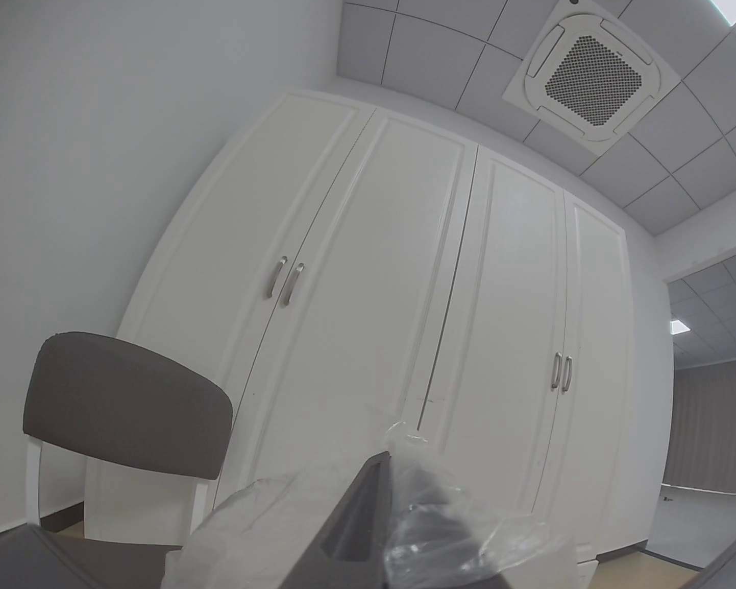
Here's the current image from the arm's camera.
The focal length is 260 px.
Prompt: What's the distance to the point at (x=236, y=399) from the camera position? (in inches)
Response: 20.7

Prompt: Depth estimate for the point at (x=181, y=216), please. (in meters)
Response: 0.655

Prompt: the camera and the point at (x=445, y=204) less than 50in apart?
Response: yes

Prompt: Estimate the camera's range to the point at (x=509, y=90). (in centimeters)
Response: 145.3

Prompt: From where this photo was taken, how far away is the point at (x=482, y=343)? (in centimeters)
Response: 62.6

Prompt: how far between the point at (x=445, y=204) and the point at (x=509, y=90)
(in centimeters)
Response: 155.1

